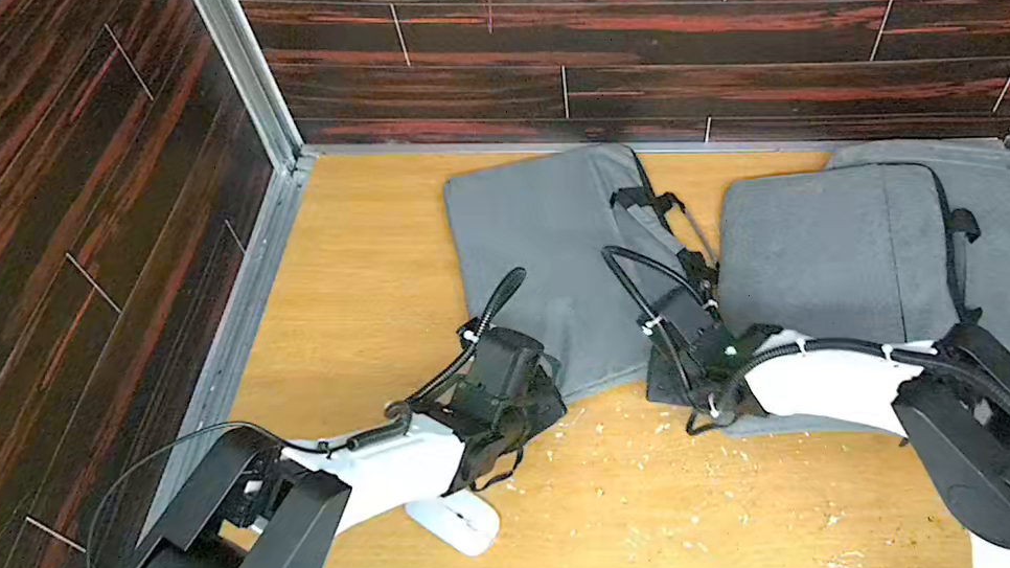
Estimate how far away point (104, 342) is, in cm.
83.4
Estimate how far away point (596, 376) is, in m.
0.941
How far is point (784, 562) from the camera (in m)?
0.832
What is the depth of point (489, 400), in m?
0.722
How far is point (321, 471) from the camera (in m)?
0.492
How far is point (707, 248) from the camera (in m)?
1.089
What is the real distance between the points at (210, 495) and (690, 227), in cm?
76.3
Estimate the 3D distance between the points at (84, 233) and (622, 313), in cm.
60.6
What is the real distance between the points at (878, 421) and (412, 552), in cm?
54.1
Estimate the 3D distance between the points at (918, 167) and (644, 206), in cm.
38.3
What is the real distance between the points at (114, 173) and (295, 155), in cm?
39.8
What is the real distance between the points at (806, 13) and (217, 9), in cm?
79.0
